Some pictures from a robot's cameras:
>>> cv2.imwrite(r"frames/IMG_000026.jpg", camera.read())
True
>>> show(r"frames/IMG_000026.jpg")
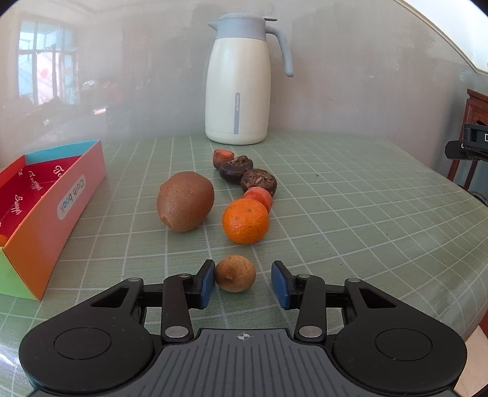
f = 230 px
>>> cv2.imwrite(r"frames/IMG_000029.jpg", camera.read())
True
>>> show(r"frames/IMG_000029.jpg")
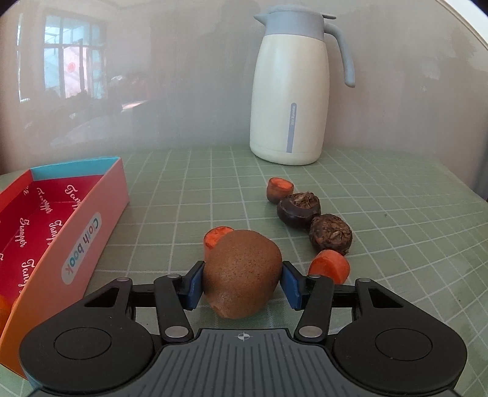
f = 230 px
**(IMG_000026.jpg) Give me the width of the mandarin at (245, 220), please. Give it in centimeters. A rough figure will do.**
4

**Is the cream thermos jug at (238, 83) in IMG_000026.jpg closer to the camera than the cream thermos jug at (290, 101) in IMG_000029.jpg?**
no

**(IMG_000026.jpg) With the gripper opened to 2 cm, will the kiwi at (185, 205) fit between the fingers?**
no

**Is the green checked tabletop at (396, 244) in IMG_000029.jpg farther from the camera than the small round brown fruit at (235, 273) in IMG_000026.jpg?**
yes

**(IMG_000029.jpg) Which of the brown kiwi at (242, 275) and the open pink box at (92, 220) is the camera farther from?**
open pink box

